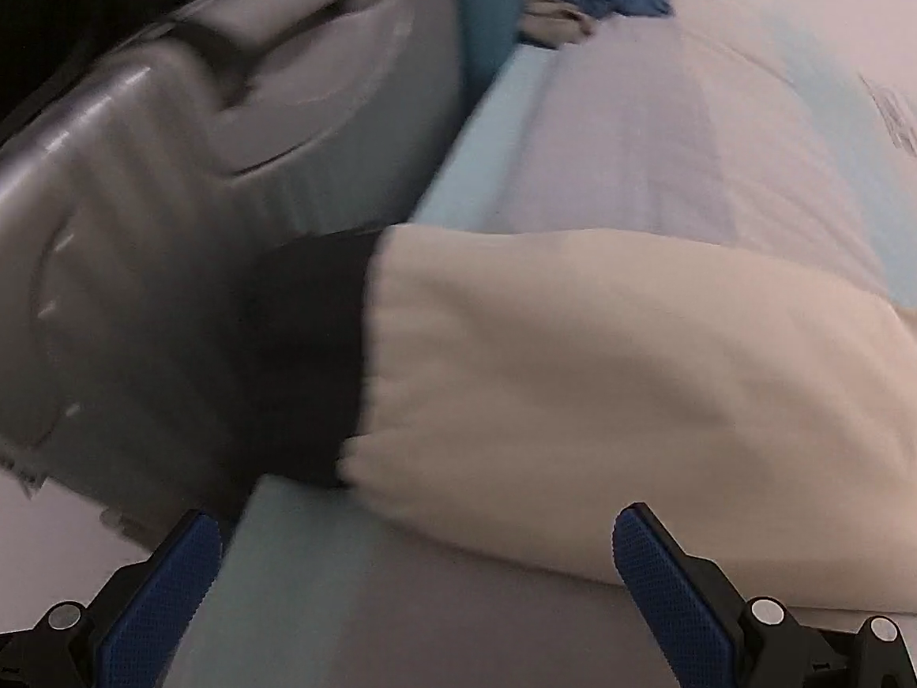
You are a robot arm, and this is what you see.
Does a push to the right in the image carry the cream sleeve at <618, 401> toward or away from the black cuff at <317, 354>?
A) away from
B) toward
A
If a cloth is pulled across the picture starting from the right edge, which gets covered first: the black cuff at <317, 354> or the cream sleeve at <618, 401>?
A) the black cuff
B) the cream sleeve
B
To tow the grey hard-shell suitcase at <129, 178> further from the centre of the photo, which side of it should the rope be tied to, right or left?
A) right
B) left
B
